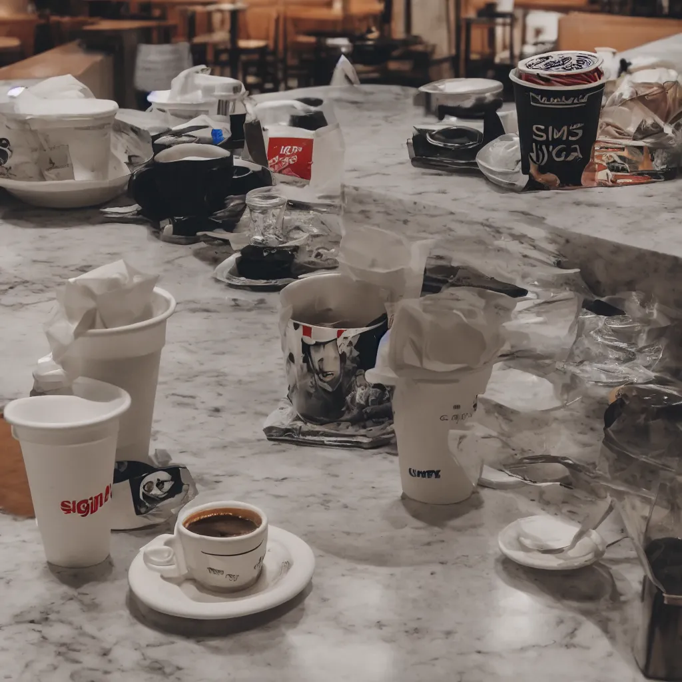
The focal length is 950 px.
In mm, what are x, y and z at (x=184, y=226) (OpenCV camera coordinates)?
(-282, -206, 1715)

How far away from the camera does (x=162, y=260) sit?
1623 millimetres

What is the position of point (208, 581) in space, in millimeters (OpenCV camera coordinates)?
(-102, 184, 727)

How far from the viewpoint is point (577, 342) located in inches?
44.9

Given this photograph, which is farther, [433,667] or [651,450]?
[651,450]

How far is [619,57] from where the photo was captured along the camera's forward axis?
205cm

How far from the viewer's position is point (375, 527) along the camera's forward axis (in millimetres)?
846

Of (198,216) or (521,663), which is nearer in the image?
(521,663)

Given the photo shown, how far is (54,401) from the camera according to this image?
0.75m

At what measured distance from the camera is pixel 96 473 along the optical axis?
738 millimetres

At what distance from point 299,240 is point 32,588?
2.93 ft

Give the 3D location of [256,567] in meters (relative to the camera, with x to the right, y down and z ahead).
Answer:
(-0.07, 0.17, 0.73)

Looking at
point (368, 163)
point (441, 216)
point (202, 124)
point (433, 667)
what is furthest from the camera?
point (202, 124)

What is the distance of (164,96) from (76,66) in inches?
93.6

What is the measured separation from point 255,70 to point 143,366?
5.58 meters

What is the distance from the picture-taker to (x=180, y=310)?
1.40 meters

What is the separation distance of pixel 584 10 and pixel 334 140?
453 centimetres

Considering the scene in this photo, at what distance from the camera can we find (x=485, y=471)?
0.93 meters

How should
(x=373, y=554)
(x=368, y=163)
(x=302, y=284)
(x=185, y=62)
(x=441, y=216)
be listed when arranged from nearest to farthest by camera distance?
1. (x=373, y=554)
2. (x=302, y=284)
3. (x=441, y=216)
4. (x=368, y=163)
5. (x=185, y=62)

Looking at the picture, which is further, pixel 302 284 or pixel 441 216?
pixel 441 216

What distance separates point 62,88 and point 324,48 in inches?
174

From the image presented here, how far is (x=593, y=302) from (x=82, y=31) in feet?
15.6

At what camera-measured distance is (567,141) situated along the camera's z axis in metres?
1.28
